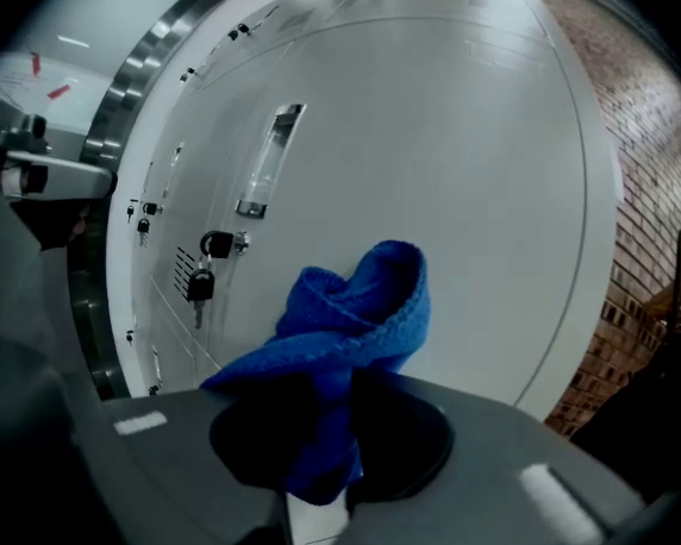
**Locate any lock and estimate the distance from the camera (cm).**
(200, 283), 12.4 cm

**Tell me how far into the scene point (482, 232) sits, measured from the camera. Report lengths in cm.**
7.7 cm.

